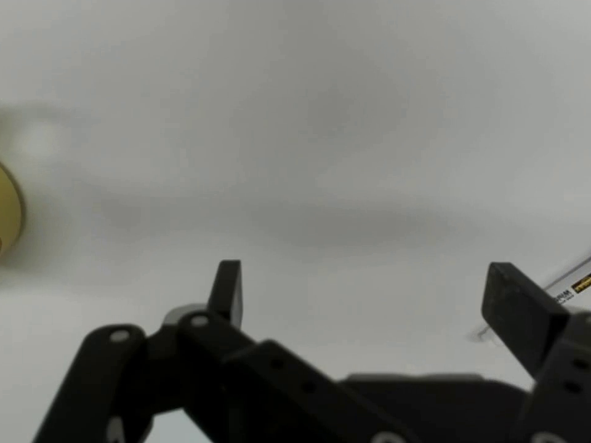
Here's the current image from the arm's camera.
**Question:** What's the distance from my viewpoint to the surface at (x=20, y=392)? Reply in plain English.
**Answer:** Around 36.0cm.

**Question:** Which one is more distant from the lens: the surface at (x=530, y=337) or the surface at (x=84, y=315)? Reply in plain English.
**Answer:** The surface at (x=84, y=315) sits farther back.

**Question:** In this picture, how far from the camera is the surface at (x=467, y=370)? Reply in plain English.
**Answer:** Looks like 35.3cm.

